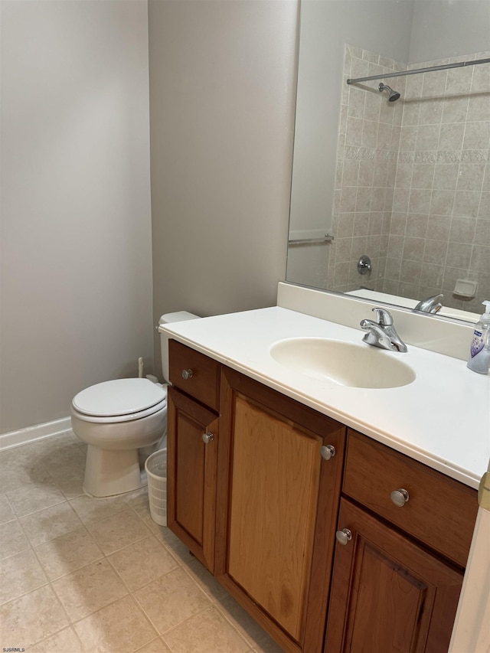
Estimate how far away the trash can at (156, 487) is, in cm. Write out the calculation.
Endpoints: (159, 449), (159, 525)
Actual size ≈ 29.8 cm
Apparent size = 525 − 449 = 76 px
Focal length ≈ 500 px
Depth = focal length × actual size ÷ apparent size = 500 × 29.8 ÷ 76 = 196.1 cm
